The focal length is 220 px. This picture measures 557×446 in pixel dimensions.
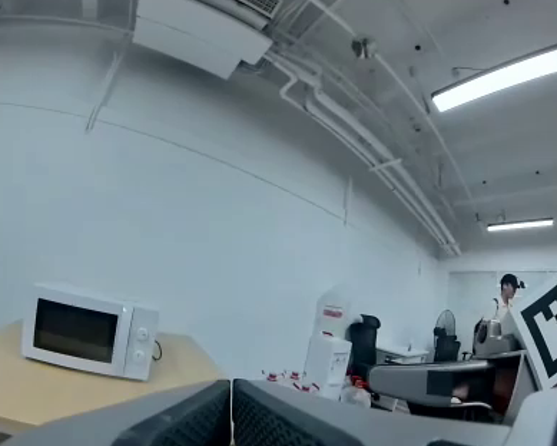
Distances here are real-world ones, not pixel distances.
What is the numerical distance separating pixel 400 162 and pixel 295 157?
49.27 inches

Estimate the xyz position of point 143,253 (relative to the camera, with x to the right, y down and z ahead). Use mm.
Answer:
(-945, 182, 1352)

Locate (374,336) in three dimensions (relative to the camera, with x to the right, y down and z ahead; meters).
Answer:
(1.333, 1.424, 2.611)

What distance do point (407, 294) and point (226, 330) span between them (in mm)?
3529

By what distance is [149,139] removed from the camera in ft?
5.194

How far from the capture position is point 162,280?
1.384m

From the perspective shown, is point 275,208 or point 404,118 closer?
point 275,208

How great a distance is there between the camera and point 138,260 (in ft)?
4.320

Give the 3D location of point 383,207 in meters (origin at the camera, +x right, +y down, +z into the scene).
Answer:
(1.718, -0.299, 3.627)

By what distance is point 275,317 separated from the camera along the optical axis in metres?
1.892

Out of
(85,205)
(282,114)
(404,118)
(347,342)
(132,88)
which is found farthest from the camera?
(404,118)

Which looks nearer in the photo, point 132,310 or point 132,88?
point 132,310

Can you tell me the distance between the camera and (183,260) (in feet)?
4.988

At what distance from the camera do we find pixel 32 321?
0.363m

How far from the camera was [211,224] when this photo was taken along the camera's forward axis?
5.679ft

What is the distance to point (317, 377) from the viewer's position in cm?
184.1

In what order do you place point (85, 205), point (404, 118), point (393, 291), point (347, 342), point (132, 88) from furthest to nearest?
point (393, 291)
point (404, 118)
point (347, 342)
point (132, 88)
point (85, 205)

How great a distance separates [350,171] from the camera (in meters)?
3.193

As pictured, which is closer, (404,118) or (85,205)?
(85,205)

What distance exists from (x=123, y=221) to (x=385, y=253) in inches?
138.08

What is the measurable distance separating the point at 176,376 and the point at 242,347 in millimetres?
1114

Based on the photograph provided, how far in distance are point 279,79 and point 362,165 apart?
1.771 m

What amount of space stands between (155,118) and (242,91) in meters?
1.045
